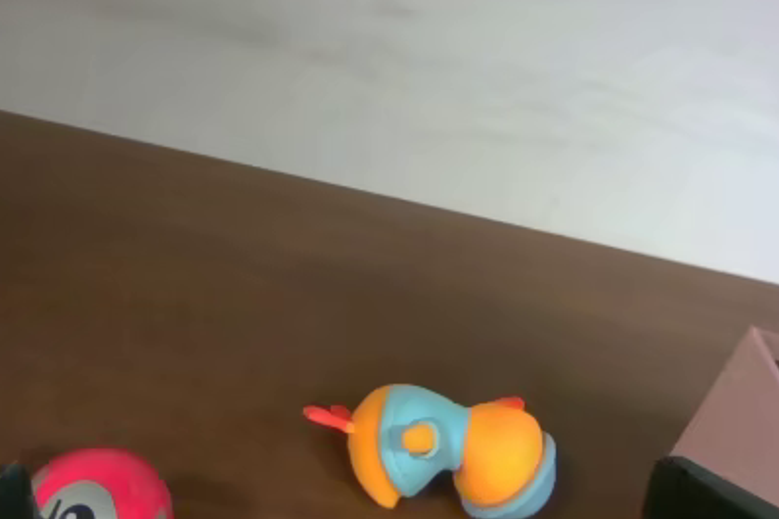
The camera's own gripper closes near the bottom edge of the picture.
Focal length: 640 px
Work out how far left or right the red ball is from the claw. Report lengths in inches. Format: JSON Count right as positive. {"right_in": -3.3}
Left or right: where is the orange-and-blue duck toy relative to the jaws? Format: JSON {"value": "right"}
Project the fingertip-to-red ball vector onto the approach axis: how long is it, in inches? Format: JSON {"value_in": 3.6}
